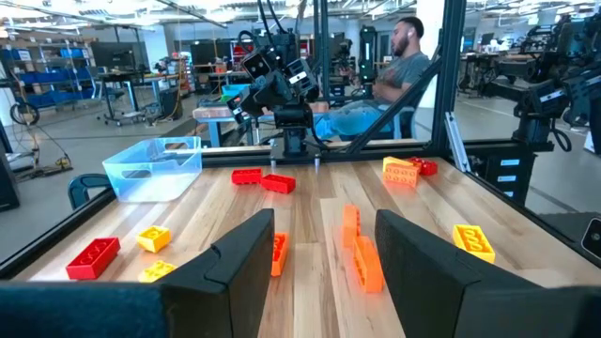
Which direction, right or left as seen in the image, should the orange block at column 366, row 257 be nudged to get it farther from the yellow-orange block at column 470, row 239? Left.
If someone at the camera is told to take the rightmost of the two, which do they pick, the red block at column 86, row 268 or the yellow-orange block at column 470, row 239? The yellow-orange block.
Were the wrist camera rolled upside down about its lens axis, would the red block at column 86, row 268 show up to the right or left of the orange block at column 366, row 257? Right.
